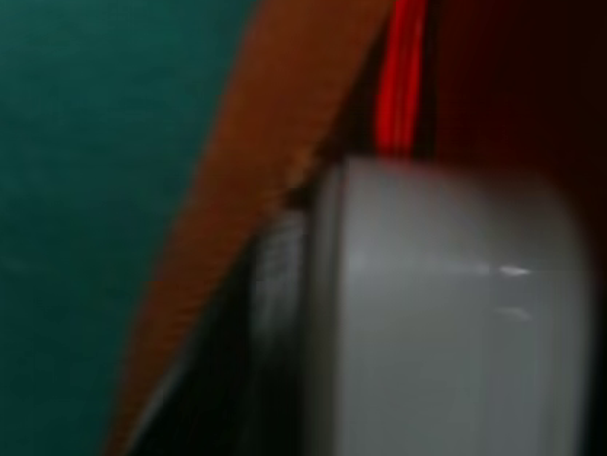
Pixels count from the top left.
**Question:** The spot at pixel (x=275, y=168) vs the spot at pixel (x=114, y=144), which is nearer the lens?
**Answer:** The spot at pixel (x=275, y=168).

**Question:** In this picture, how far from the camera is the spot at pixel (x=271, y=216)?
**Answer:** Approx. 6.4 centimeters.

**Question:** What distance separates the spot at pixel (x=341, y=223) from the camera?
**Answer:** Approx. 6.1 centimeters.

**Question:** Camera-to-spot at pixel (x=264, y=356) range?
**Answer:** Approx. 6.2 centimeters.

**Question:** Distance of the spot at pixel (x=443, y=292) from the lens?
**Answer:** Approx. 6.3 centimeters.

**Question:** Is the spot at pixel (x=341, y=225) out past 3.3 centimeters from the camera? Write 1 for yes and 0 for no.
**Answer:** 1

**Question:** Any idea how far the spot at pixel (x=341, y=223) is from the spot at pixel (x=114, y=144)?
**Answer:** Approx. 5.1 centimeters.

